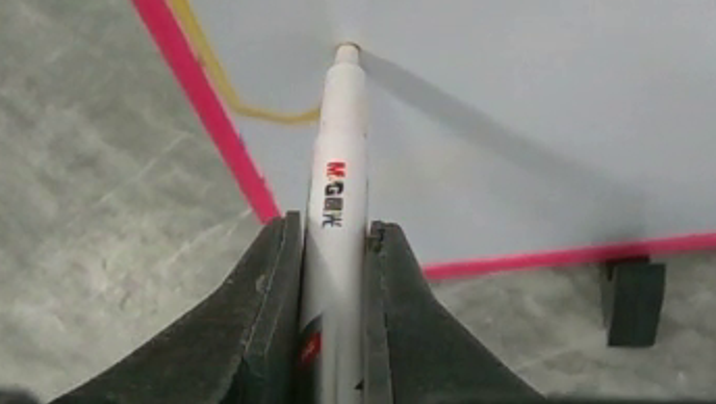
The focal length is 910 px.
So how far is the slim grey marker at pixel (336, 155) from pixel (496, 59) in inches? Round it. Answer in JSON.
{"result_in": 2}
Depth estimate for pixel (704, 34), please. Give it in inches. Round it. Answer in JSON.
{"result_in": 7}
How far are pixel (615, 111) and pixel (704, 34) from each other in inches? Round it. Answer in JSON.
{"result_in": 1}
distance pixel (629, 352) and pixel (527, 203)
Give it in inches. Round it. Answer in JSON.
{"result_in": 3}
what is distance of the slim grey marker at pixel (336, 155) to the camera
Give it in inches. Round it. Answer in JSON.
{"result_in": 6}
